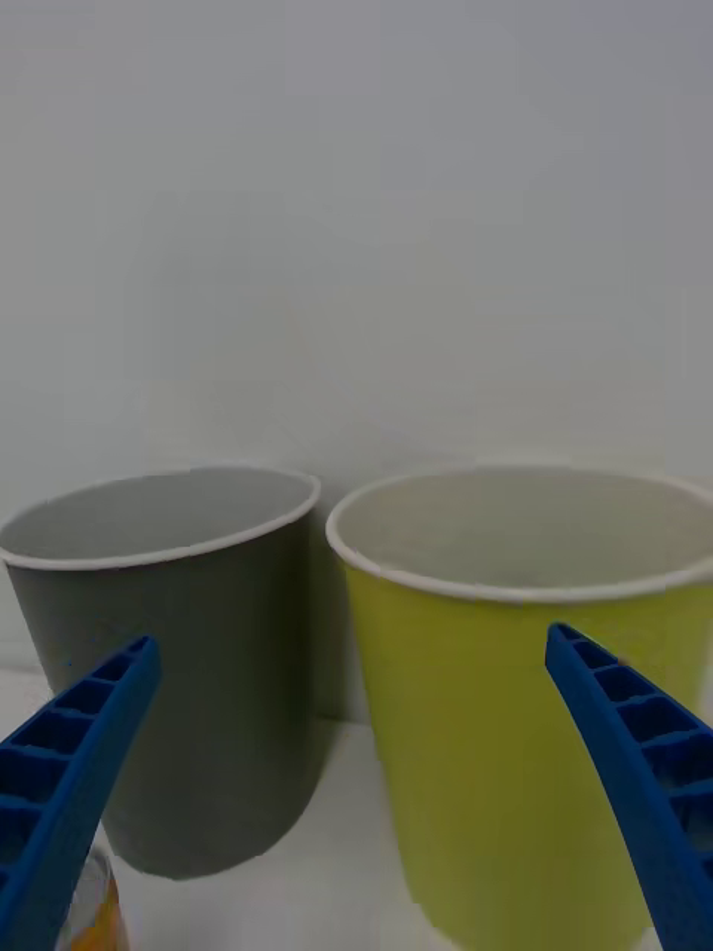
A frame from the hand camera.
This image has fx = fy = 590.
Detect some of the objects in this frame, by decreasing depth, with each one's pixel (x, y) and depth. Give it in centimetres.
dark gray cup: [211, 563]; 30.5 cm
yellow-green cup: [508, 835]; 27.3 cm
orange can: [94, 922]; 21.0 cm

